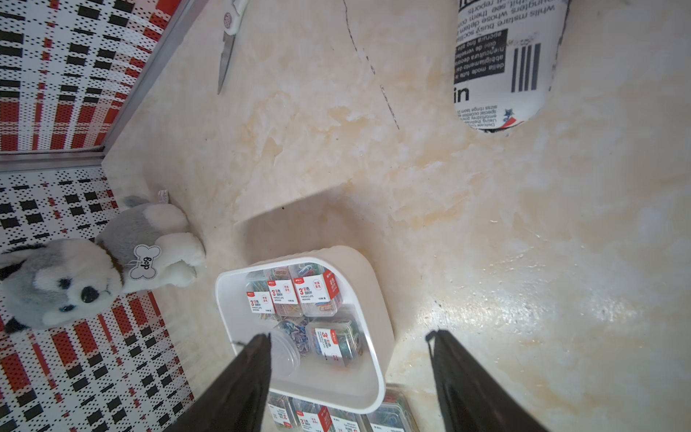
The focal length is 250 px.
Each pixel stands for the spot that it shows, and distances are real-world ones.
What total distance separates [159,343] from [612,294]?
3.110 feet

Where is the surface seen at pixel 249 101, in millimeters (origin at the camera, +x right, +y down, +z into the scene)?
(-126, -141, 324)

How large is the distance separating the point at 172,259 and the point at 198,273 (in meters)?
0.085

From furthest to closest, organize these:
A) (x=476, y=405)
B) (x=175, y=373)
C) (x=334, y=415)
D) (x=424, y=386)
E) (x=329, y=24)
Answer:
(x=175, y=373)
(x=334, y=415)
(x=424, y=386)
(x=329, y=24)
(x=476, y=405)

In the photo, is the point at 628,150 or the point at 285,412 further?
the point at 285,412

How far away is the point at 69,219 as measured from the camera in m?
0.616

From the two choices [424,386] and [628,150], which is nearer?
[628,150]

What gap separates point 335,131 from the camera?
0.269 meters

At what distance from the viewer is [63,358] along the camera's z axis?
1.882 feet

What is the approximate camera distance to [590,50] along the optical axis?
0.158m

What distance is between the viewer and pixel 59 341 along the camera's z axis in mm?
572

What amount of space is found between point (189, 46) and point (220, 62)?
0.078 m

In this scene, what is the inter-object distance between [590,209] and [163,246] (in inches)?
21.71

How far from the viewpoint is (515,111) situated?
158mm

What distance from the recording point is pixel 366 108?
24.5cm

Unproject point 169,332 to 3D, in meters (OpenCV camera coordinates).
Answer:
(-0.480, 0.297, 0.677)

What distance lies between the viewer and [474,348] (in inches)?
9.61

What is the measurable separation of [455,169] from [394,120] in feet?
0.233

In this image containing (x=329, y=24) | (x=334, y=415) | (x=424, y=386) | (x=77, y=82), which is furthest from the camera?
(x=77, y=82)

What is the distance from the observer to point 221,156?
1.250 feet

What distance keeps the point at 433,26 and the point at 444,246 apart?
17.8 cm

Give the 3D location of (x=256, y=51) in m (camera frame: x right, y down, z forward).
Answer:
(-0.109, -0.188, 0.300)

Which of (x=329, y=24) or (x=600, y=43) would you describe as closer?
(x=600, y=43)
